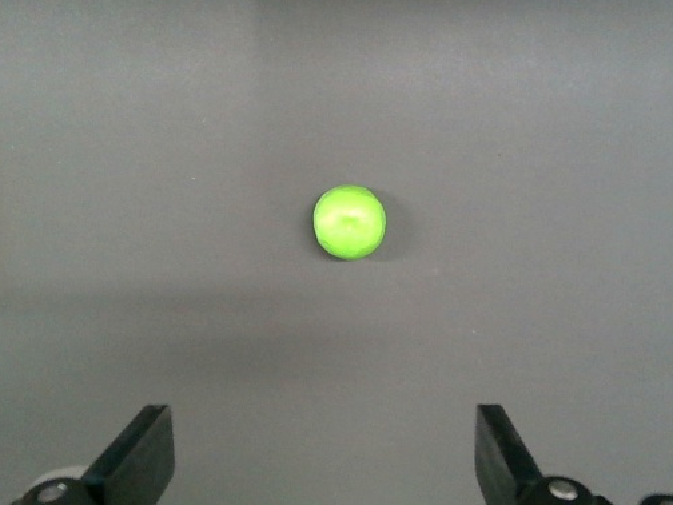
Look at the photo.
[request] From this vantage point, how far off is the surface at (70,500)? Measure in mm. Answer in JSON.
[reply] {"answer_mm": 106}
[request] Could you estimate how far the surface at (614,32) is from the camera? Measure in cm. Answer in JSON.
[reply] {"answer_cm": 52.8}
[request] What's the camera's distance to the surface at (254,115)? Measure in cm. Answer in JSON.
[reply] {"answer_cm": 56.5}
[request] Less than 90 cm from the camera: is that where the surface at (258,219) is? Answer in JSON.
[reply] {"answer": true}
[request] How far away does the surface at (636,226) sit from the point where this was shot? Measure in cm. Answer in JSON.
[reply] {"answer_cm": 56.9}
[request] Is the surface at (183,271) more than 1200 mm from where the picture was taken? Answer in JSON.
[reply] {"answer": false}
